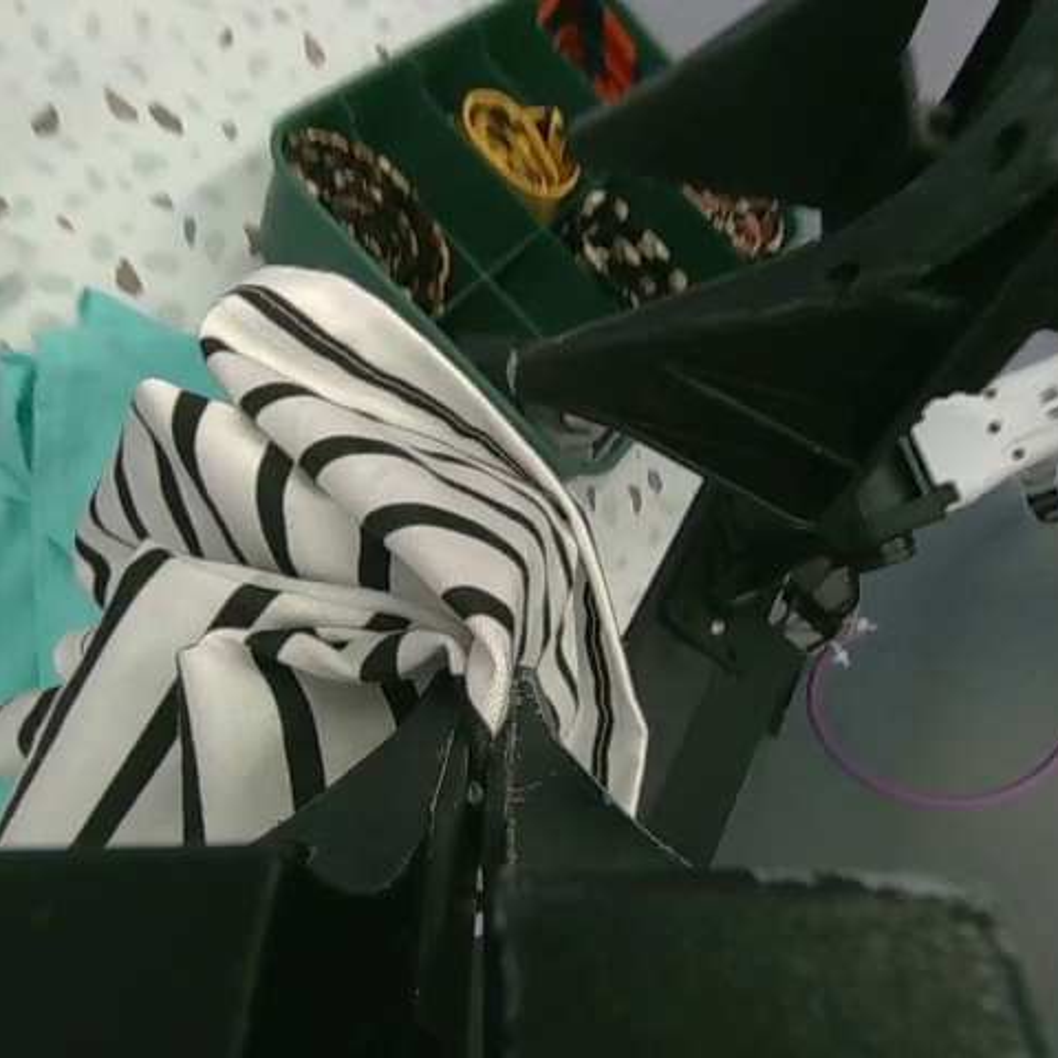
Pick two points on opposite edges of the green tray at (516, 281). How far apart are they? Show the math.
Real size ≈ 15.3 cm
Opposite edges: (374, 70), (511, 332)
Size in the image = √((511 − 374)² + (332 − 70)²) = 296 px
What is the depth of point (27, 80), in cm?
44.1
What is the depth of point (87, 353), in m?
0.36
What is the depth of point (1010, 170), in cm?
12.9
